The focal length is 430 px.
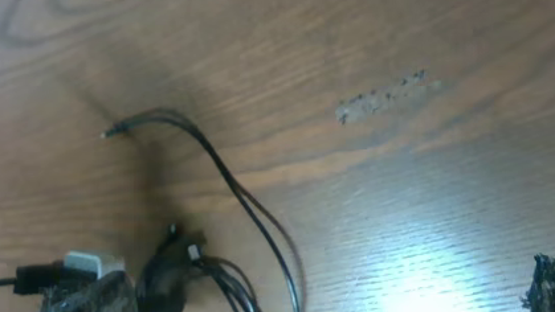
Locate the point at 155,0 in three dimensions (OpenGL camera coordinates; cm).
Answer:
(-10.7, 13.9, -39.4)

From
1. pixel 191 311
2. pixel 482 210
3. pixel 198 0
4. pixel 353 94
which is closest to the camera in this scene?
pixel 482 210

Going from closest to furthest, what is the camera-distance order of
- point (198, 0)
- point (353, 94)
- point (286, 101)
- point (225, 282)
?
point (353, 94), point (286, 101), point (198, 0), point (225, 282)

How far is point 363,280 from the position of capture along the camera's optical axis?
0.345 m

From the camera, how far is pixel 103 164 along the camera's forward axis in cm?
46.0

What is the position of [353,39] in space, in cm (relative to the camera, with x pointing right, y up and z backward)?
(5.7, 8.7, -31.6)

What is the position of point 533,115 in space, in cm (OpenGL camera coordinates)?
(16.9, 2.7, -26.7)

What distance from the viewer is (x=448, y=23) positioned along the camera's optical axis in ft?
0.927

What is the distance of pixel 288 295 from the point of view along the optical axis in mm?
382

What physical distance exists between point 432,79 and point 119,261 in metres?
0.366

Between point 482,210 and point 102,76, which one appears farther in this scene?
point 102,76

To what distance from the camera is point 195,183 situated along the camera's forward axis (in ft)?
1.339

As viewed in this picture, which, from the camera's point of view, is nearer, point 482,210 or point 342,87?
point 482,210

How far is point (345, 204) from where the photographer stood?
34.1 cm

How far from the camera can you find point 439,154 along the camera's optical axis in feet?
0.984

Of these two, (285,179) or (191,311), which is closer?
(285,179)

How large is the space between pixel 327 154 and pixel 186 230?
0.551ft

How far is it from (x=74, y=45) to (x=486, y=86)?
1.276 feet

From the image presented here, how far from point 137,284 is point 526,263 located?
37.1 centimetres

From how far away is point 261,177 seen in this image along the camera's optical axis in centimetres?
37.4

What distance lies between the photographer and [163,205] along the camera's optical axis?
43.1 centimetres

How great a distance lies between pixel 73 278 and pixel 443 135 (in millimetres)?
293

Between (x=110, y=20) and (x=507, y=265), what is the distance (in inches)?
15.90
